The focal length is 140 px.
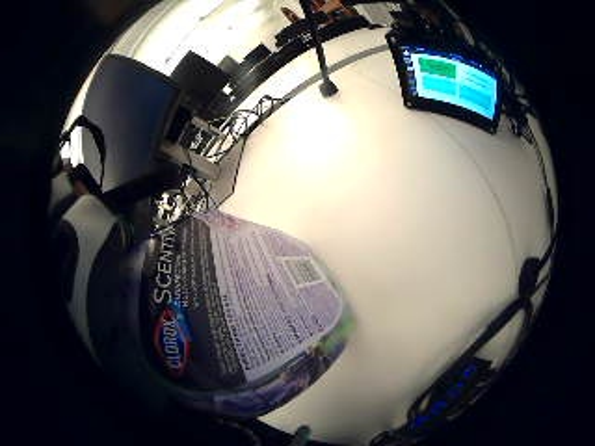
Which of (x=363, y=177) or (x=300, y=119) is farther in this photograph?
(x=300, y=119)

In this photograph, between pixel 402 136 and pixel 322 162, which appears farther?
pixel 322 162

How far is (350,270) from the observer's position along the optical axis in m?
0.124

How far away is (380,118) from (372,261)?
0.569 feet

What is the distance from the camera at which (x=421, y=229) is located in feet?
0.312

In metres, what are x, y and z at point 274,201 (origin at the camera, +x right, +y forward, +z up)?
(-0.043, 0.214, 0.020)

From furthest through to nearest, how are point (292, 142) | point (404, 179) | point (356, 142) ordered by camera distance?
point (292, 142) → point (356, 142) → point (404, 179)

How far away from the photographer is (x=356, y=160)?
5.94 inches

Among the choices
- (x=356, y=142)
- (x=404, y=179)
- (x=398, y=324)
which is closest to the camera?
(x=398, y=324)

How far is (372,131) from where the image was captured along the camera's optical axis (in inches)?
5.73

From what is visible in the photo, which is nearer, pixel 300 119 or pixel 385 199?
pixel 385 199

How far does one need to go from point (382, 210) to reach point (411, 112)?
136 millimetres

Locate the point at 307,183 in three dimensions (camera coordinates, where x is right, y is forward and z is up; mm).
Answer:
(8, 186, 43)

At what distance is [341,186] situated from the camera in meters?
0.154

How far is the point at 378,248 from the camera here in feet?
0.377

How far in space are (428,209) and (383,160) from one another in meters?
0.067

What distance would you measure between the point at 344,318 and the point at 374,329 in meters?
0.030

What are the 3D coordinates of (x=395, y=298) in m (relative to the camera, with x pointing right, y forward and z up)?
(0.079, 0.093, -0.071)

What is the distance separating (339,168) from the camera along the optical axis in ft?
0.531

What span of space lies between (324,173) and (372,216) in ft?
0.269

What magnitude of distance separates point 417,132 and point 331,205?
13.0 centimetres

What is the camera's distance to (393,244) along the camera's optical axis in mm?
108

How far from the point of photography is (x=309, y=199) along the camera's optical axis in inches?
6.94
